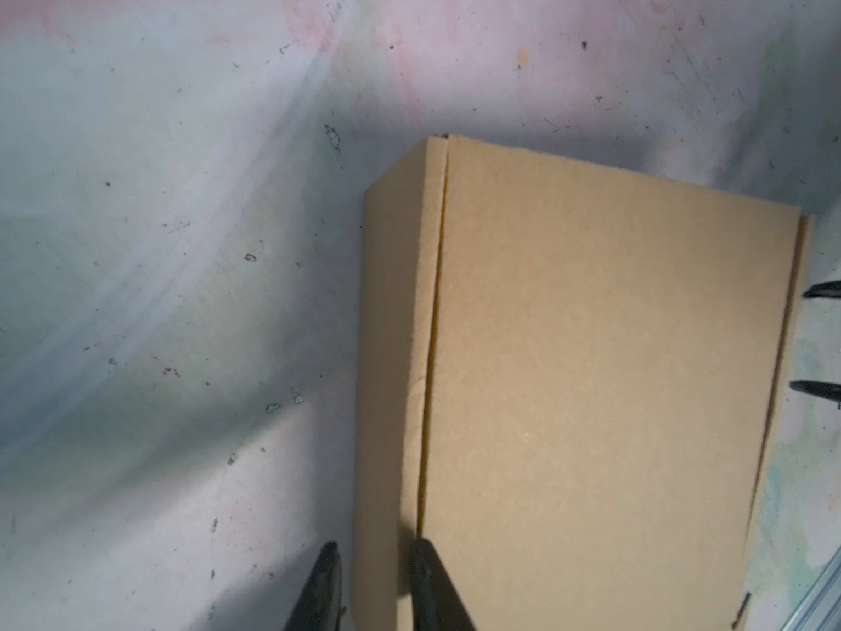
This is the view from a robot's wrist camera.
Aligning the TCP with the box at x=579, y=296 requires a shift to the right.
The gripper-frame vertical offset from the gripper line to the box at x=579, y=296 comes out to 5.1 centimetres up.
Moving straight along its axis, the tool tip reaches the level of the box at x=579, y=296 after 3.5 centimetres.
